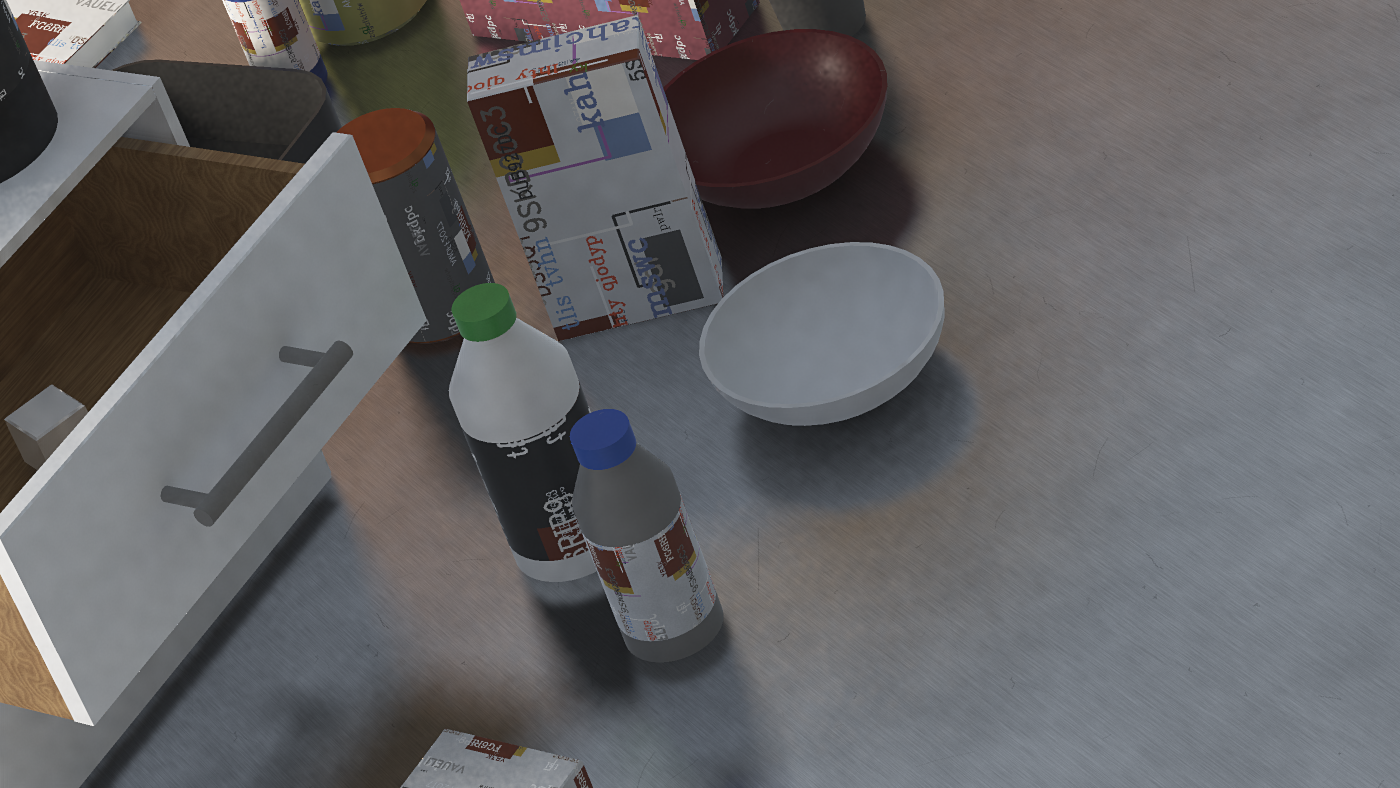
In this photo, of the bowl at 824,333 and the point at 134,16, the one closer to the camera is the bowl at 824,333.
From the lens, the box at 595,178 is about 2.3 metres away.
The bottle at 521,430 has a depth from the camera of 2.2 metres.
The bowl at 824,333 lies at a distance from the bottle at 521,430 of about 0.2 metres.
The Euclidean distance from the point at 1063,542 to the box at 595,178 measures 0.3 metres.
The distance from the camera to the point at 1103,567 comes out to 2.2 metres.
